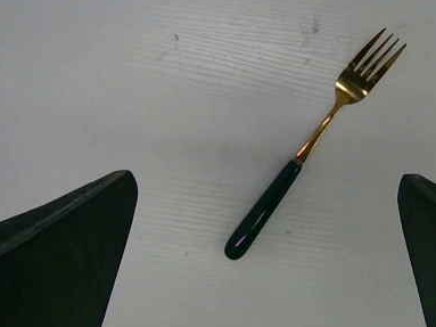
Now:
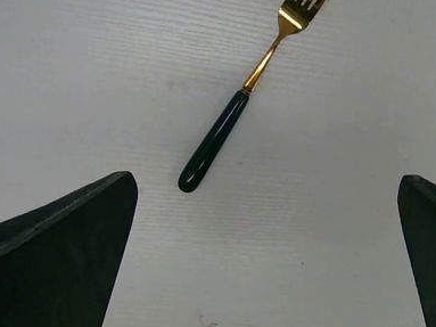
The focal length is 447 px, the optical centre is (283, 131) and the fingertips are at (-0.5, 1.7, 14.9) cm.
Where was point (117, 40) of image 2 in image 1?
[173, 103]
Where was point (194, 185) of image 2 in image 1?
[240, 252]
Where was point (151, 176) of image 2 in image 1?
[198, 239]
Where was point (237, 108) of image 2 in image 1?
[289, 177]
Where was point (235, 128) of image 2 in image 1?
[285, 196]
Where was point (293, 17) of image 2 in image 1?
[350, 89]
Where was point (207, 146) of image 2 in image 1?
[257, 213]
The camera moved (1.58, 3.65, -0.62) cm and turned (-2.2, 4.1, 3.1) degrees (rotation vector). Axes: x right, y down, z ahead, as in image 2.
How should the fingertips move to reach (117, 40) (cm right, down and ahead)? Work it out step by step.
Match in image 1: (173, 103)
Lens distortion: small
Corrected for the turn = (173, 103) rotated by (2.2, -4.1, -3.1) degrees = (136, 92)
Parallax in y = 92 - 40 = 52 px
Pixels from centre = 92 - 131 = -39 px
Depth = (focal length * move down - pixels from centre * move ahead) / parallax = (447 * 3.65 - (-39) * (-0.62)) / 52 = (1631.55 - 24.18) / 52 = 1607.37 / 52 = 30.9 cm
Right of the camera = (x - centre x) * depth / focal length = (117 - 283) * 30.9 / 447 = -11.5 cm
Down from the camera = (y - centre y) * depth / focal length = (40 - 131) * 30.9 / 447 = -6.3 cm
Offset = (right, down, depth) - fingertips = (-11.5, -6.3, 30.9) - (-0.5, 1.7, 14.9) = (-11.0, -8.0, 16.0) cm
Between the fingers? no
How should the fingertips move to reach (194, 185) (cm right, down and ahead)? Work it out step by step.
Match in image 1: (240, 252)
Lens distortion: small
Corrected for the turn = (240, 252) rotated by (2.2, -4.1, -3.1) degrees = (214, 238)
Parallax in y = 238 - 185 = 53 px
Pixels from centre = 238 - 131 = 107 px
Depth = (focal length * move down - pixels from centre * move ahead) / parallax = (447 * 3.65 - 107 * (-0.62)) / 53 = (1631.55 - (-66.34)) / 53 = 1697.89 / 53 = 32.0 cm
Right of the camera = (x - centre x) * depth / focal length = (194 - 283) * 32.0 / 447 = -6.4 cm
Down from the camera = (y - centre y) * depth / focal length = (185 - 131) * 32.0 / 447 = 3.9 cm
Offset = (right, down, depth) - fingertips = (-6.4, 3.9, 32.0) - (-0.5, 1.7, 14.9) = (-5.9, 2.2, 17.1) cm
Between the fingers? no
